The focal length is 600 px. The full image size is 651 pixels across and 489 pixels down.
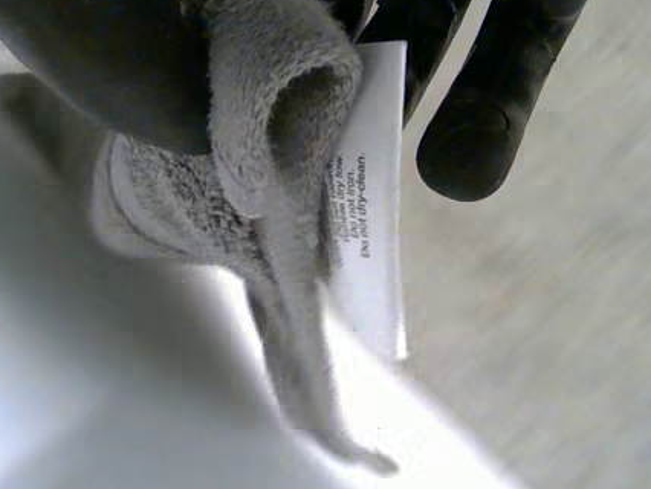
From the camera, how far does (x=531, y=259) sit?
23.34 inches

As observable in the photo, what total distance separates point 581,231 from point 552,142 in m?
0.086

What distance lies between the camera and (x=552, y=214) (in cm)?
58.0

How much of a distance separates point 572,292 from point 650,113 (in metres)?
0.174

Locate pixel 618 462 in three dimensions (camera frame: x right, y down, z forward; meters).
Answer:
(0.276, 0.206, 0.607)

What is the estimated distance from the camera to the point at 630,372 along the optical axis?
23.16 inches

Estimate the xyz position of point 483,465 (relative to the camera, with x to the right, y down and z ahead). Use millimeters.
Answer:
(155, 218, 625)

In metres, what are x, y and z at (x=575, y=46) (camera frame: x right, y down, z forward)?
(0.223, -0.177, 0.545)

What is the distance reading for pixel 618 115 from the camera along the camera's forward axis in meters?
0.548

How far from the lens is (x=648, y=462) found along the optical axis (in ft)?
1.965

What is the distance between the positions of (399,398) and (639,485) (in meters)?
0.235

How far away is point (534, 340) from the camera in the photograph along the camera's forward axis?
1.991ft

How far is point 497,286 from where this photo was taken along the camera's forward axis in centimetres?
60.7

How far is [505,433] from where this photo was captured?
63.2 centimetres

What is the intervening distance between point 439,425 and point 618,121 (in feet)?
1.096

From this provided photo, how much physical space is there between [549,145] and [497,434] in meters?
0.292

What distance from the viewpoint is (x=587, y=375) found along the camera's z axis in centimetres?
59.9

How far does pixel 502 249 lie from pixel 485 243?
0.054ft
